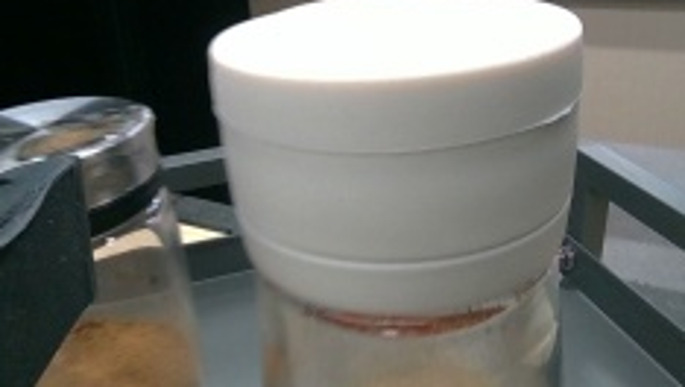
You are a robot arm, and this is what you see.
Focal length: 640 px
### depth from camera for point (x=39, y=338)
0.08 meters

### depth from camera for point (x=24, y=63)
1.41 meters

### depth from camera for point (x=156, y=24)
1.39 meters

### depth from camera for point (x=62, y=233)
0.09 meters

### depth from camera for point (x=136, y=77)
1.42 meters

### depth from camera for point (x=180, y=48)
1.41 meters

